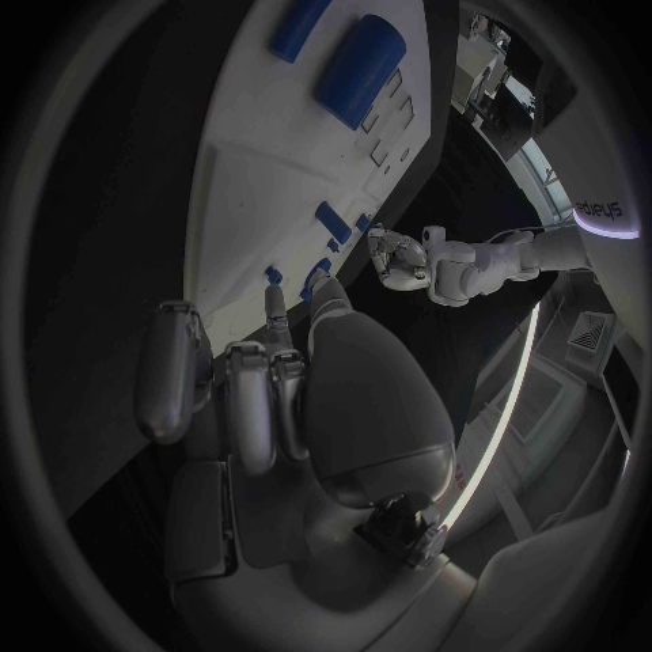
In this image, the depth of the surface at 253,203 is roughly 0.103 meters.
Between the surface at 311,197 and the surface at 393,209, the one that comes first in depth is the surface at 311,197.
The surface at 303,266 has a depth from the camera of 0.273 meters.
